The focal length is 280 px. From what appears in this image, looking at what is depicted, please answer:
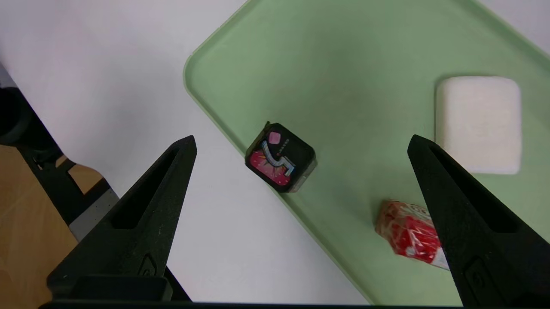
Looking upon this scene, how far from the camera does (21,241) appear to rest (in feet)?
3.933

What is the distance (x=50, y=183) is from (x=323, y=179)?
46.0 cm

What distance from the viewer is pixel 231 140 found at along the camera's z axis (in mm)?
297

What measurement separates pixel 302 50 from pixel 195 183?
184mm

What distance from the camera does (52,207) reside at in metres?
1.195

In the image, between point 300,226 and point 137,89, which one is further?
point 137,89

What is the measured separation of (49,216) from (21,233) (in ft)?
0.497

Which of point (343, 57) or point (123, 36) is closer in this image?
point (343, 57)

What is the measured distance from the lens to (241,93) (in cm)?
30.5

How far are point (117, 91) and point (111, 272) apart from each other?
33.1 centimetres

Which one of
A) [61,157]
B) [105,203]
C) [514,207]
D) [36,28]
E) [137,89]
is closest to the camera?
[514,207]

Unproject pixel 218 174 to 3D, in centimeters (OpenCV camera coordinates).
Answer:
(-6.4, 2.0, 30.0)

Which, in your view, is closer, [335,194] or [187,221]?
[335,194]

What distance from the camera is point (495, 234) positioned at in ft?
0.232

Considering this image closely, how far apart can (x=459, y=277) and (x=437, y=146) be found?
47 mm

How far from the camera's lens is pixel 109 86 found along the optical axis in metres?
0.337

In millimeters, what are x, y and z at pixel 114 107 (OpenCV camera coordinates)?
(-194, -58, 332)

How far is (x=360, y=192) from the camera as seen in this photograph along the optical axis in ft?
0.892

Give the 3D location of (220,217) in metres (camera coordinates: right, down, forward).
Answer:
(-0.060, 0.064, 0.294)

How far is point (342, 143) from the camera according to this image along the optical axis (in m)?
0.280

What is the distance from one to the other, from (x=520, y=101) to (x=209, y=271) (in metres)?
0.329

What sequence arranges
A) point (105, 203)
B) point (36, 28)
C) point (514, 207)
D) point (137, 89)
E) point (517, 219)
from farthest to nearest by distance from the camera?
point (105, 203) → point (36, 28) → point (137, 89) → point (514, 207) → point (517, 219)

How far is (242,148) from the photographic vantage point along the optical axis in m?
0.297
